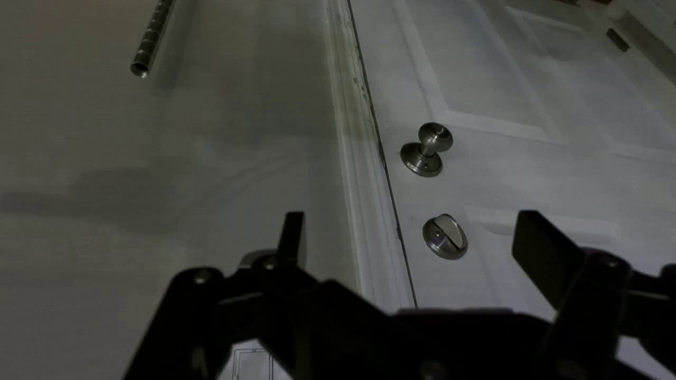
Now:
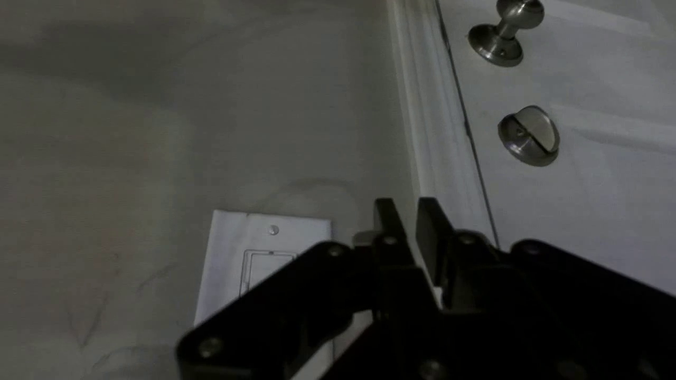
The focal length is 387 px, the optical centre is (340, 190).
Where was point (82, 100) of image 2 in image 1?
[108, 234]
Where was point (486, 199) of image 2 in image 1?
[412, 290]
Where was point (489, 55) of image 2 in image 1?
[415, 168]
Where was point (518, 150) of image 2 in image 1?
[437, 248]
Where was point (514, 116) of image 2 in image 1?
[434, 220]
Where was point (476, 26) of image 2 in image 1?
[406, 144]
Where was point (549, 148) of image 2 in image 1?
[459, 245]
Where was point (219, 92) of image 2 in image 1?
[210, 218]
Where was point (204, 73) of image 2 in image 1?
[197, 203]
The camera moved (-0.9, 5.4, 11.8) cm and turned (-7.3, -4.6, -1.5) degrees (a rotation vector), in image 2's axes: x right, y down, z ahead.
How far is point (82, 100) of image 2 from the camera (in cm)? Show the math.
Match in image 1: (108, 234)
Lens distortion: small
Without the rotation = (108, 234) rotated by (7.3, 4.6, 1.5) degrees = (149, 178)
Parallax in y = 178 − 100 = 78 px
Pixels from centre = 178 − 190 = -12 px
Depth = (focal length × move down − pixels from centre × move ahead) / parallax = (387 × 5.4 − (-12) × 11.8) / 78 = (2089.8 − (-141.6)) / 78 = 2231.4 / 78 = 28.6 cm
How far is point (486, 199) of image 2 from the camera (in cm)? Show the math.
Match in image 1: (412, 290)
Lens distortion: small
Without the rotation = (412, 290) rotated by (7.3, 4.6, 1.5) degrees = (441, 242)
Parallax in x = 441 − 486 = -45 px
Pixels from centre = 441 − 340 = 101 px
Depth = (focal length × move right − pixels from centre × move ahead) / parallax = (387 × (-0.9) − 101 × 11.8) / (-45) = (-348.3 − 1191.8) / (-45) = -1540.1 / (-45) = 34.2 cm
